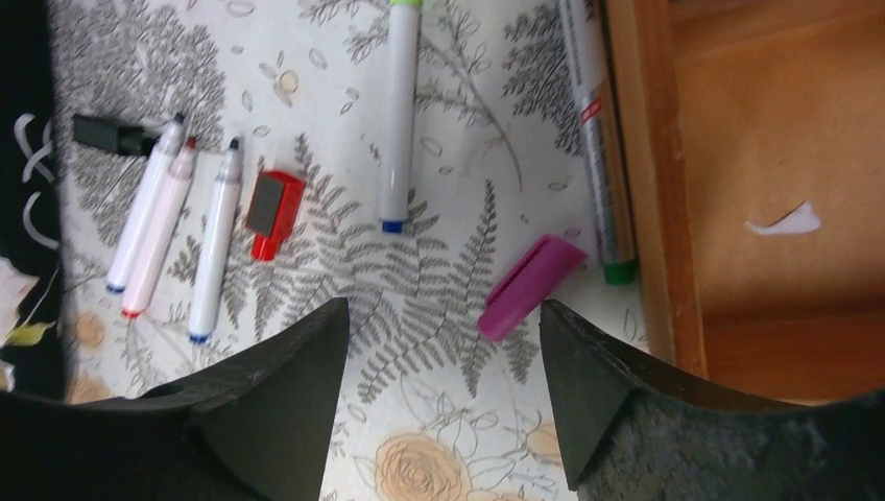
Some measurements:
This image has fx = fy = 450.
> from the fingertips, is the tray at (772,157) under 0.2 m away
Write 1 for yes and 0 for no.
1
